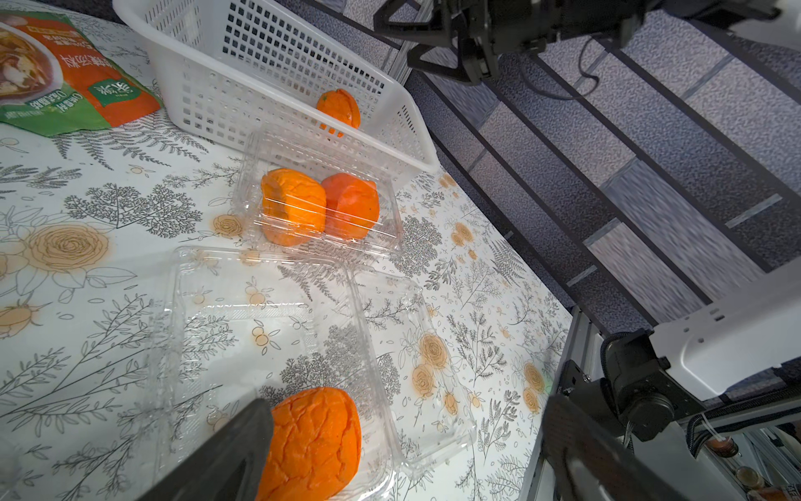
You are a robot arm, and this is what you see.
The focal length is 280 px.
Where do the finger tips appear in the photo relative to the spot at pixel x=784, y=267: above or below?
below
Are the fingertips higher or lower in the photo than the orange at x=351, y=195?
lower
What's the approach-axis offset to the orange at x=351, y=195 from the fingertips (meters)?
0.239
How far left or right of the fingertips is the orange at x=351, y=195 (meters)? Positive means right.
-0.058
